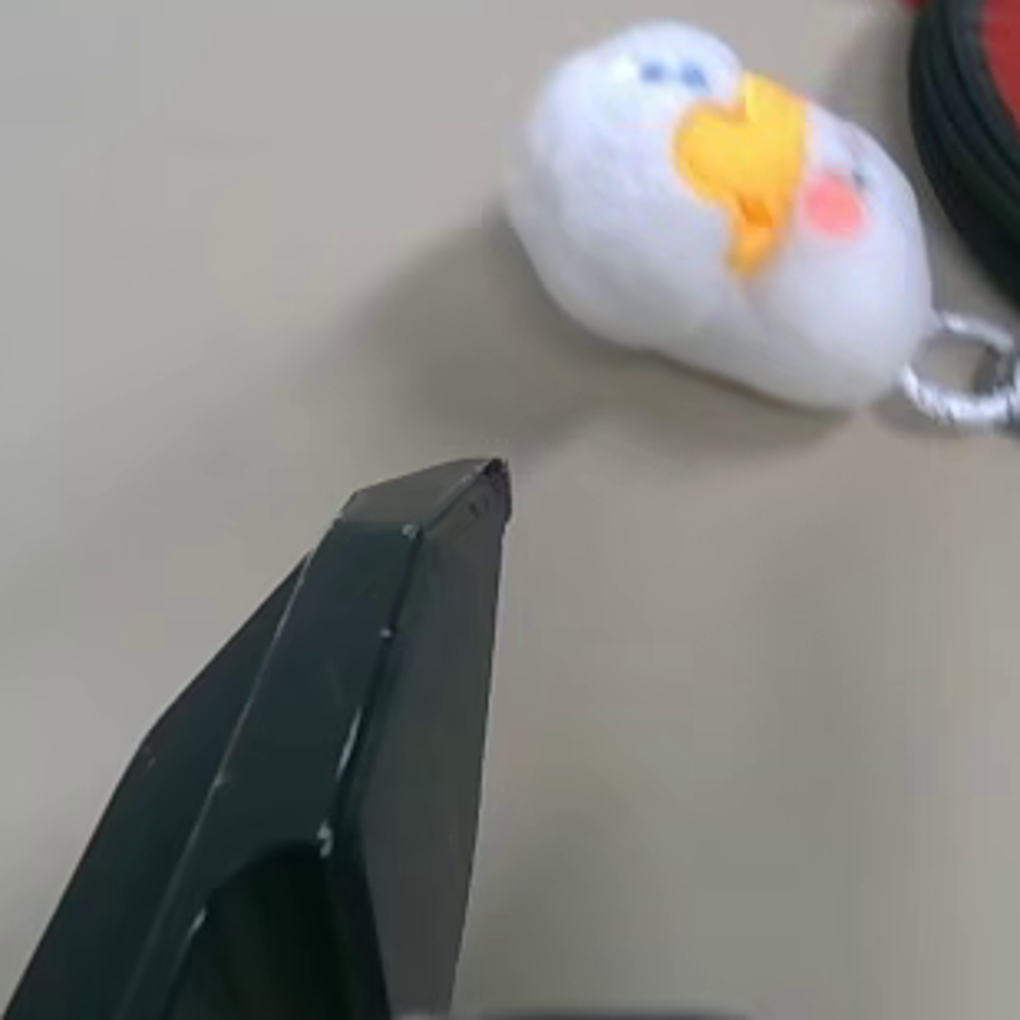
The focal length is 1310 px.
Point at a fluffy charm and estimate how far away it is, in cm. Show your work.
Location: (727, 229)
Edges: (530, 122), (929, 321)
Apparent span = √((929 − 530)² + (321 − 122)²) = 446 px
Actual span ≈ 6.4 cm
Distance = focal length × actual span / apparent span = 1310 × 6.4 / 446 = 18.8 cm
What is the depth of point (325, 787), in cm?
6.3
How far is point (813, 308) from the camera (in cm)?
17.9
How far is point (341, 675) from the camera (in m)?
0.068
